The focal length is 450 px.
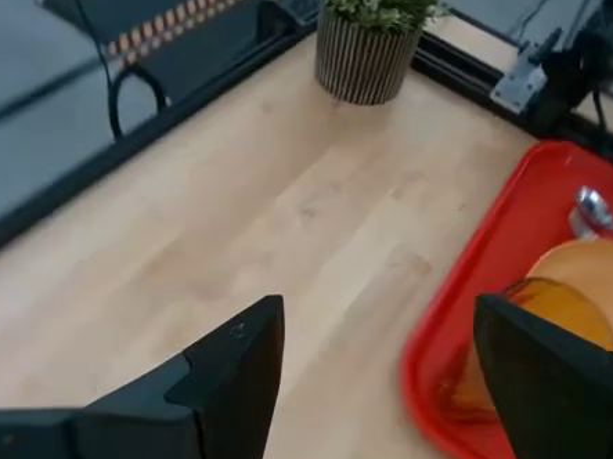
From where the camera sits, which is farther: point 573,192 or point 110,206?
point 573,192

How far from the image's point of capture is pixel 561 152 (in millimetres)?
574

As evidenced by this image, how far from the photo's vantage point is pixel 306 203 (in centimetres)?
51.2

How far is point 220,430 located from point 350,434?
358 millimetres

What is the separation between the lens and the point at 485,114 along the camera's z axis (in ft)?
2.039

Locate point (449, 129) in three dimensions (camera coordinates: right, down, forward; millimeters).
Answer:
(194, -137, 598)

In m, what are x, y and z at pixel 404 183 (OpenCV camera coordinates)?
(0.120, -0.056, 0.540)

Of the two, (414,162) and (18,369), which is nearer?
(18,369)

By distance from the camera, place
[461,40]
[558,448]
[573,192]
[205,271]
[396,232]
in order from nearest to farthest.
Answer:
[558,448], [205,271], [396,232], [573,192], [461,40]

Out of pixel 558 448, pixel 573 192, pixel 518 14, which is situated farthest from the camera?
pixel 518 14

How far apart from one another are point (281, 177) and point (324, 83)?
16.9 centimetres

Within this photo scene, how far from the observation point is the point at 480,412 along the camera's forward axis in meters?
0.350

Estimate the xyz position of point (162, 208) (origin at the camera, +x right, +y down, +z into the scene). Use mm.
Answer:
(-153, -23, 494)

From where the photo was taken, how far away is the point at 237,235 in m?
0.483

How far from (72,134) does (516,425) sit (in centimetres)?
178.5

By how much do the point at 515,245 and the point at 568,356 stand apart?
1.573 feet

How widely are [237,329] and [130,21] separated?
2176mm

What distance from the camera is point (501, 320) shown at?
0.284ft

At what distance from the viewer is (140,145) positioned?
0.523 meters

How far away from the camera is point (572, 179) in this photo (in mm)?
564

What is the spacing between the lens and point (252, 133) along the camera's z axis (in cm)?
56.1

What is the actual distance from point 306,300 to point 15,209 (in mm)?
299

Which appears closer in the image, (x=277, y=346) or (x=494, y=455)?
(x=277, y=346)
